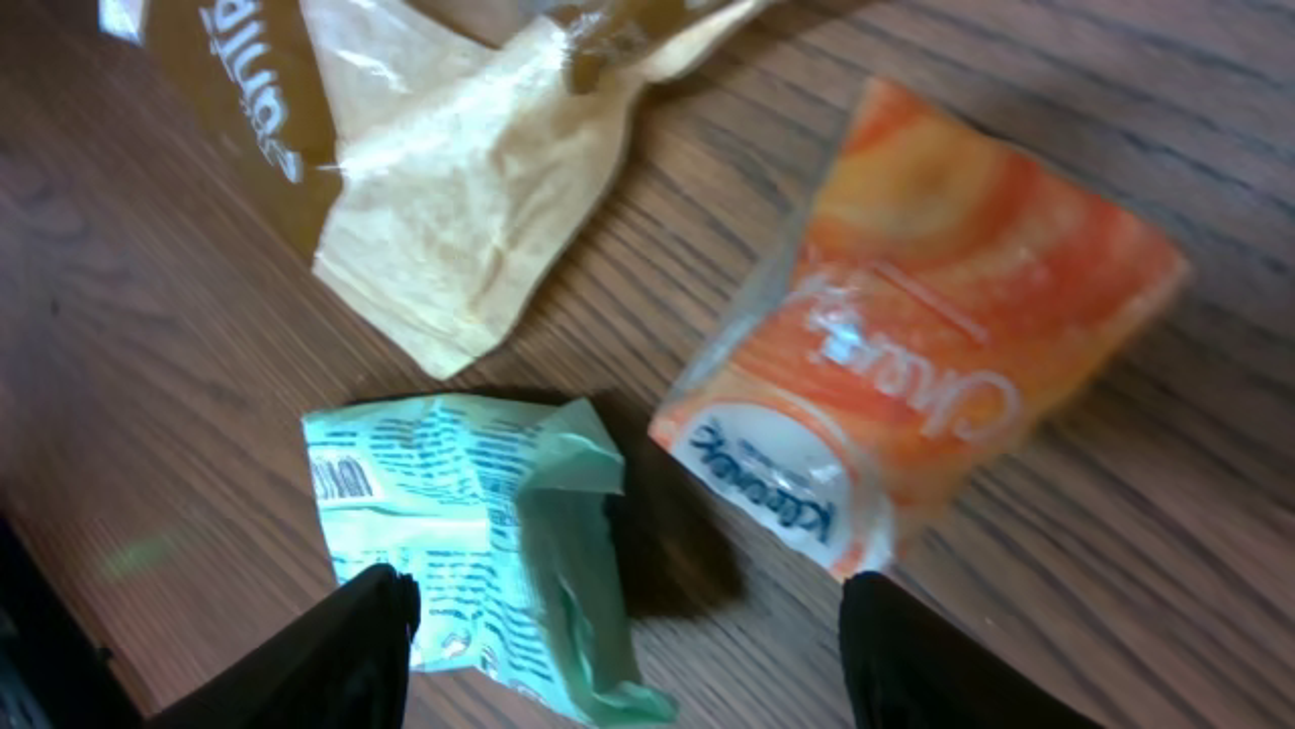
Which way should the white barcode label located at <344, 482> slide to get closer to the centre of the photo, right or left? Right.
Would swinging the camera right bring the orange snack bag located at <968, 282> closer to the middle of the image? Yes.
